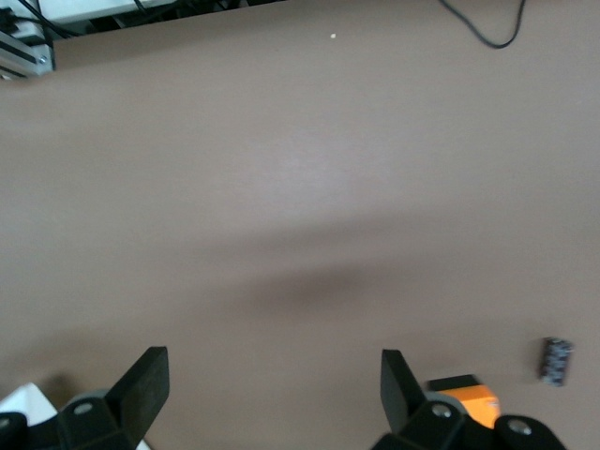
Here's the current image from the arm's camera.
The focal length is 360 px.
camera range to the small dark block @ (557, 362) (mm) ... 507
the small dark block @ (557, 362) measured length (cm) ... 7
